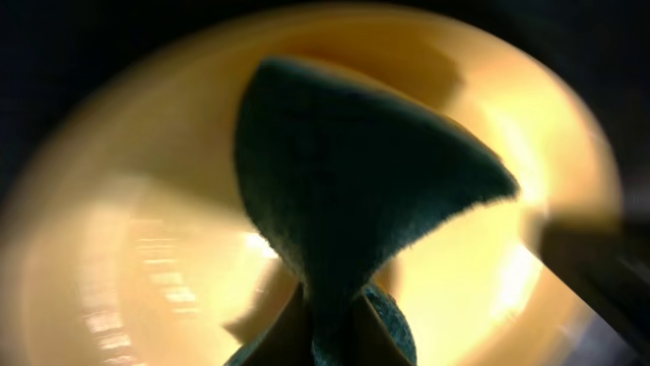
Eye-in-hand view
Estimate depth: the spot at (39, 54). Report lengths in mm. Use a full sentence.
In camera coordinates, the spot at (39, 54) has a depth of 75 millimetres.

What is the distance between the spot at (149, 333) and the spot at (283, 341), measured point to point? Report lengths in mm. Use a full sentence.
Measured point to point, the spot at (149, 333) and the spot at (283, 341) are 75 millimetres apart.

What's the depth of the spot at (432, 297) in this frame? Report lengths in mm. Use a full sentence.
The spot at (432, 297) has a depth from the camera of 141 millimetres.

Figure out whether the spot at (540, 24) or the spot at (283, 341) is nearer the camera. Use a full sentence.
In the depth comparison of the spot at (283, 341) and the spot at (540, 24), the closer one is the spot at (283, 341).

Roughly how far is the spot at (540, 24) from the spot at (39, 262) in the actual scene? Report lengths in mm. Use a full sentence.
The 3D distance between the spot at (540, 24) and the spot at (39, 262) comes to 165 millimetres.

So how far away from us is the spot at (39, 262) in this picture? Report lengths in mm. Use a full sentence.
The distance between the lens and the spot at (39, 262) is 92 millimetres.

